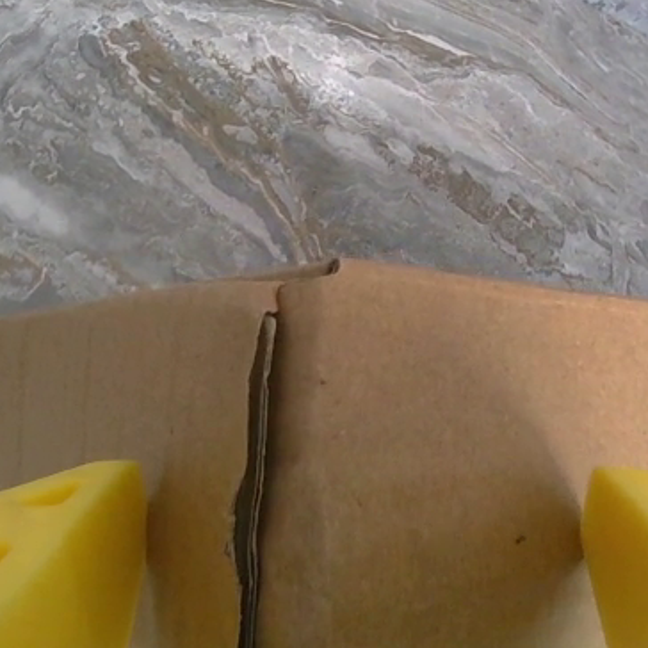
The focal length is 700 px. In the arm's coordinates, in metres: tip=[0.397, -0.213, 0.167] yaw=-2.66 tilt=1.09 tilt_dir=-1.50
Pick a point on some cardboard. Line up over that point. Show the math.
Cardboard: pixel (492, 403)
Spot straight below the gripper: (367, 506)
Error right in the picture ≈ 0.008 m
Error up in the picture ≈ 0.011 m
Picture right, in the arm's axes = (cos(yaw), sin(yaw)) = (cos(-2.66), sin(-2.66)) = (-0.886, -0.463)
Picture up, in the arm's axes = (-sin(yaw), cos(yaw)) = (0.463, -0.886)
Move = error right * picture right + error up * picture up = 0.008 * (-0.886, -0.463) + 0.011 * (0.463, -0.886) = (-0.002, -0.013) m
Target = tip + move = (0.397, -0.213) + (-0.002, -0.013) = (0.395, -0.226) m
Distance to move = sqrt((-0.002)^2 + (-0.013)^2) = 0.013 m
Lined up before moving (within 0.02 m)? 0.013 < 0.02, so yes
